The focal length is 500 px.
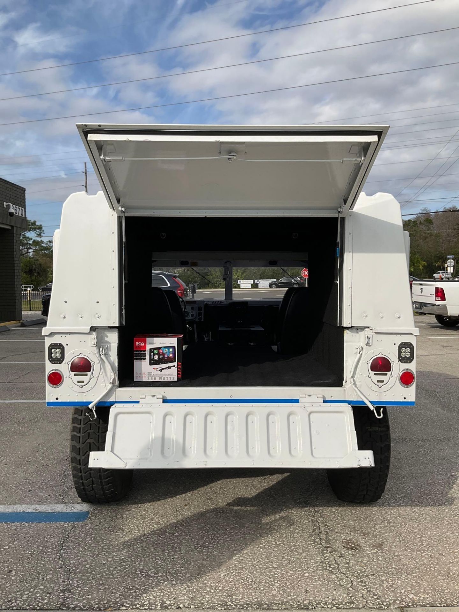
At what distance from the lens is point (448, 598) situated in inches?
102

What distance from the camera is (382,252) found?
133 inches

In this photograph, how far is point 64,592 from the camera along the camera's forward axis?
265cm

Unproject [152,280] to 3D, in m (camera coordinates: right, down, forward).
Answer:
(-0.92, -0.31, 6.00)

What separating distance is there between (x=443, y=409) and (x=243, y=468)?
381 centimetres

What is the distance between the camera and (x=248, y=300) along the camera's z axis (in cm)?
737

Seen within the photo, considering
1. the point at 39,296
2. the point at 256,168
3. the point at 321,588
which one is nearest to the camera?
the point at 321,588

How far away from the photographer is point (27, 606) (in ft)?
8.29

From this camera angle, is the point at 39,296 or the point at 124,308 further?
the point at 39,296

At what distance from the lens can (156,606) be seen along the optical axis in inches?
99.9

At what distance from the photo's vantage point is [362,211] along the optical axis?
3400mm

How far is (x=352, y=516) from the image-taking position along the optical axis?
3521mm

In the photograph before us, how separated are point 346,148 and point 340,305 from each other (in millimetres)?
1048

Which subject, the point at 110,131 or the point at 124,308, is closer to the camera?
the point at 110,131

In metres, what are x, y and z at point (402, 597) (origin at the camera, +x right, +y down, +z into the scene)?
(0.89, 1.51, 2.60)

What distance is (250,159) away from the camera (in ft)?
10.0

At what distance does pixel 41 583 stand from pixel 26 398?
4.64 meters

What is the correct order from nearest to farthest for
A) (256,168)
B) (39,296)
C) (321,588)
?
(321,588) < (256,168) < (39,296)

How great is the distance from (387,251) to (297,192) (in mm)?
716

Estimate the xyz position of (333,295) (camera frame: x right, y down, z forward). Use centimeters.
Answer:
(82, -9, 394)

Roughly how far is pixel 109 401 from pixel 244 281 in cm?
399

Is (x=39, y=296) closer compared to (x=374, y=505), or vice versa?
(x=374, y=505)

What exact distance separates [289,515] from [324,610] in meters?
1.02
